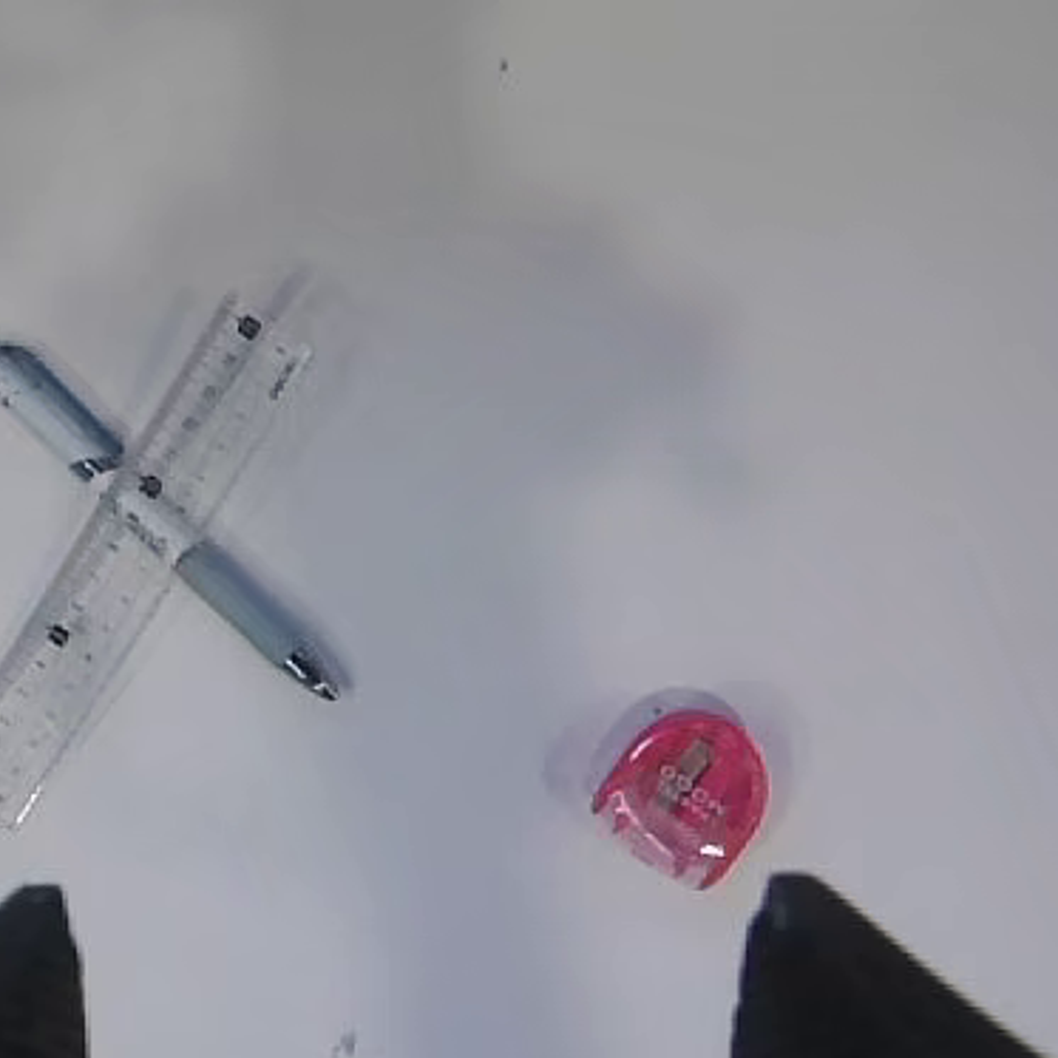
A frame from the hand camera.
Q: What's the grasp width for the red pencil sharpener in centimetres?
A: around 3.7 cm
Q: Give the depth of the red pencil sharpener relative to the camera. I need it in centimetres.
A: around 34.3 cm
